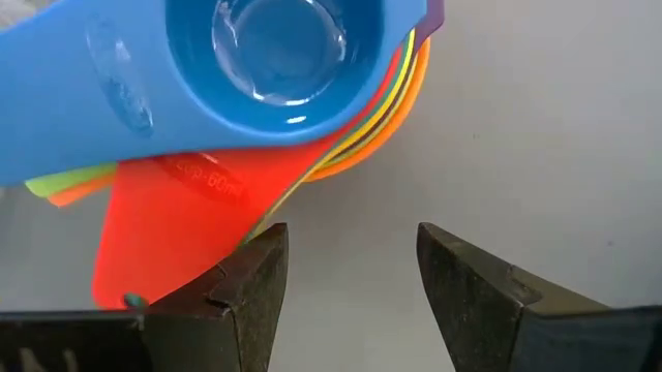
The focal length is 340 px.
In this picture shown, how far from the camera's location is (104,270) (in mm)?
99

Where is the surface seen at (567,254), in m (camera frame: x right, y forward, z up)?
(0.117, 0.166, -0.034)

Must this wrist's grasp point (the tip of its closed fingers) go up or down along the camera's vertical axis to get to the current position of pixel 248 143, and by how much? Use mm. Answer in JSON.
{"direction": "up", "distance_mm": 29}

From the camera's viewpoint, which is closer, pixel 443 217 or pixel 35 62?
pixel 35 62

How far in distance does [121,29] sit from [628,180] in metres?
0.210

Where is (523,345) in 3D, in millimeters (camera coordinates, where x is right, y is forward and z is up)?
(35, 60, -29)

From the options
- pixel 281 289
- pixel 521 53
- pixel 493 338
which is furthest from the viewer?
pixel 521 53

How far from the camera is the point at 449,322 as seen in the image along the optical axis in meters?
0.088

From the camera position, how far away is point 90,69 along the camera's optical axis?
0.075 meters

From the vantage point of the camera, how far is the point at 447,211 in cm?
16.4

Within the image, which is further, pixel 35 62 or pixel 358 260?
pixel 358 260

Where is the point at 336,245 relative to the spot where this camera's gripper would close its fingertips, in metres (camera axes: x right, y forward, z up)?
(-0.008, 0.058, -0.010)

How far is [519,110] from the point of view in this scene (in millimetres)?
156

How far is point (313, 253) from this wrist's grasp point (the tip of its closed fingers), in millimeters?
63

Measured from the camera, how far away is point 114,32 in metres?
0.073

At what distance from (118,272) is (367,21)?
0.324 ft

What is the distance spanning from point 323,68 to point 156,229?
2.50 inches

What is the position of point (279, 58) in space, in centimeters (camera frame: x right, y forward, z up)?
(-1.3, 8.6, 3.3)

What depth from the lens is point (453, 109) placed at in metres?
0.157

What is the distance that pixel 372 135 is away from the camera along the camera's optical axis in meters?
0.101

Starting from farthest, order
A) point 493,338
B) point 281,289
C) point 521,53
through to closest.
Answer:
point 521,53 > point 281,289 > point 493,338

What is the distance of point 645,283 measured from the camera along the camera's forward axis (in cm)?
16.7

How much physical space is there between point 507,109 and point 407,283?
3.80 inches

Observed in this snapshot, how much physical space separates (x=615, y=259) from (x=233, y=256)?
0.612ft

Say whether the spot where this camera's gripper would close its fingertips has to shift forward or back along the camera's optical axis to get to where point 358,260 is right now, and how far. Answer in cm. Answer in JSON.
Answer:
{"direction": "forward", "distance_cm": 5.9}
